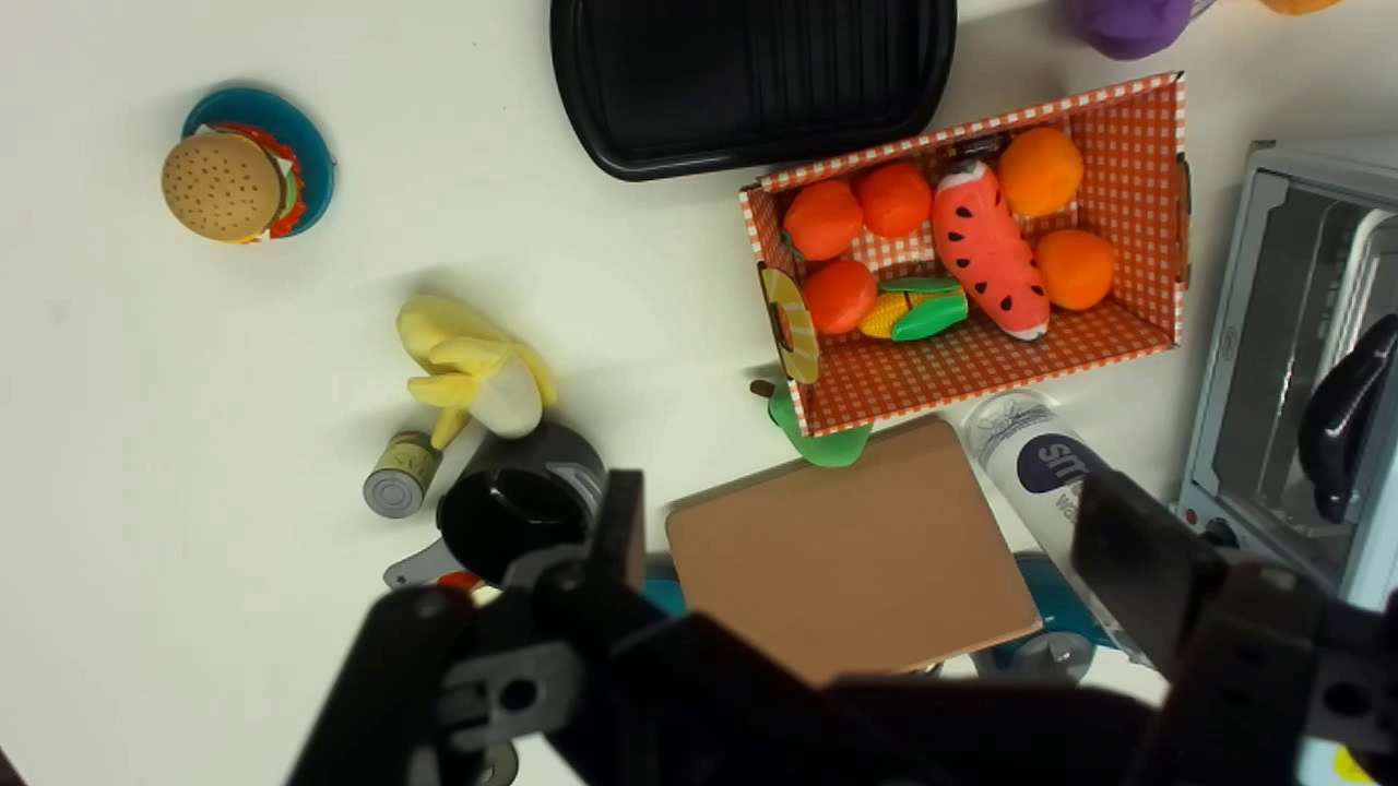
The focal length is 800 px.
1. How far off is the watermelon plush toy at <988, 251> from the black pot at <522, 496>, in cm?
40.3 cm.
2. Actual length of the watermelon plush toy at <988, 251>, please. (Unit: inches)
5.3 in.
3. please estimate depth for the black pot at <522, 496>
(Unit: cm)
65.6 cm.
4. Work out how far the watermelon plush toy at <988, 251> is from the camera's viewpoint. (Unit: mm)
549 mm.
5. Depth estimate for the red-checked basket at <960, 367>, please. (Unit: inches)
22.4 in.
